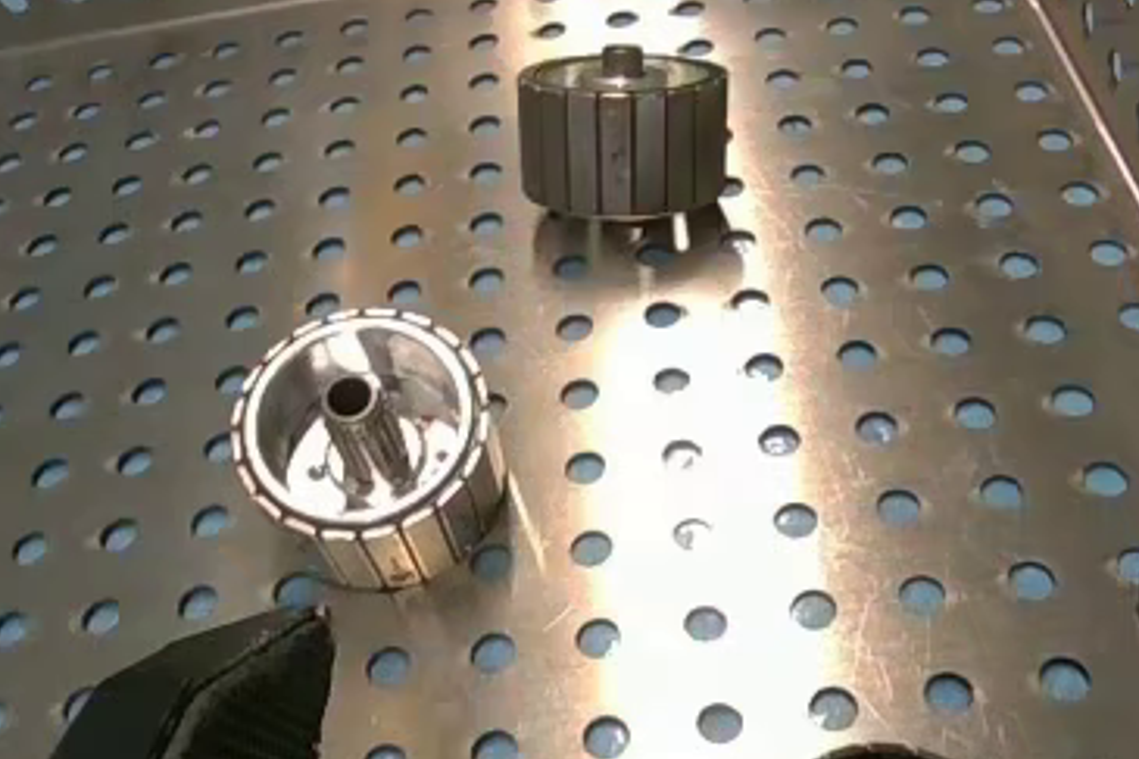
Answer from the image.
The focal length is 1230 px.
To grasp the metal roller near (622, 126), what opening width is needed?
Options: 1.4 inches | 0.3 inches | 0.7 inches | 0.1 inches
1.4 inches
